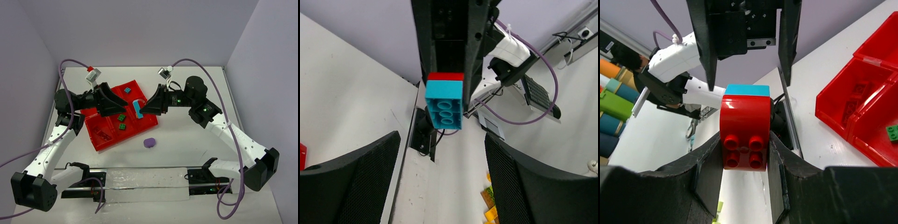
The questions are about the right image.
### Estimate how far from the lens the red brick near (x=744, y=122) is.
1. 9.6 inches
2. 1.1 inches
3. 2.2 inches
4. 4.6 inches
4

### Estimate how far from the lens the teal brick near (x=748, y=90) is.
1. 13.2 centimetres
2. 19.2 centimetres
1

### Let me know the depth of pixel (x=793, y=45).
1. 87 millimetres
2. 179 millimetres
2

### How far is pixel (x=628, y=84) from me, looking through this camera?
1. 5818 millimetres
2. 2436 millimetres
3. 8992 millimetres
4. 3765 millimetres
2

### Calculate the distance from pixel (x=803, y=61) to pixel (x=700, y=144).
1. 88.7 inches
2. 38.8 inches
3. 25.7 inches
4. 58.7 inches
3

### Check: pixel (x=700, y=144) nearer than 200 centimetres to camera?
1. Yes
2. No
1

